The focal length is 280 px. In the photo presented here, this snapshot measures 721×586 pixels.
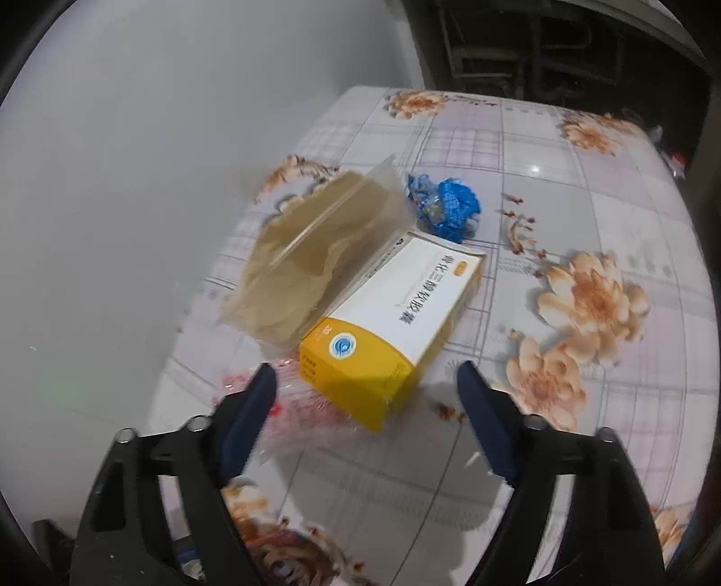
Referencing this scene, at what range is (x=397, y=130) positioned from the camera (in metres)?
0.321

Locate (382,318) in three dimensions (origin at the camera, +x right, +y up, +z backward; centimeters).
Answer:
(0.7, -1.2, -15.4)

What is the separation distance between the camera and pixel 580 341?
150 mm

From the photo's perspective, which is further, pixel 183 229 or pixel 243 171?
pixel 243 171

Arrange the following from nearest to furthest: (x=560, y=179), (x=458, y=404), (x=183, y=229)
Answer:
(x=458, y=404) < (x=560, y=179) < (x=183, y=229)

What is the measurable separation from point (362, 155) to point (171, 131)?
0.232 meters

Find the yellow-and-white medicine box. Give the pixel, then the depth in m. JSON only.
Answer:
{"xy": [388, 325], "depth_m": 0.151}

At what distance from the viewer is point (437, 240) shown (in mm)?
180

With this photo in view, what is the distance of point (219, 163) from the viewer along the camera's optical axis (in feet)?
0.919

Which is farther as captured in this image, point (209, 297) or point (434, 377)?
point (209, 297)

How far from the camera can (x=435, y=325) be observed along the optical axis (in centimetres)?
14.4

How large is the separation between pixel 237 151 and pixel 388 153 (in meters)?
0.196

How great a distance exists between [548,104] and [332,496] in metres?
1.356

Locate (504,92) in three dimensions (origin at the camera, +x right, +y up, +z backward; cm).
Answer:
(61.1, 93.4, -90.8)

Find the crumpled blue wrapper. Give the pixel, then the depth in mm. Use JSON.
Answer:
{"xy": [444, 208], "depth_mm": 181}

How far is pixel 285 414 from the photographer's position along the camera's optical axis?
18.7 cm

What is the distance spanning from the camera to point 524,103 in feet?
0.986

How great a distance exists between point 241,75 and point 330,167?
0.638 feet

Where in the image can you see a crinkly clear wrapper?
(289,406)

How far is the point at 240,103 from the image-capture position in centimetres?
27.2
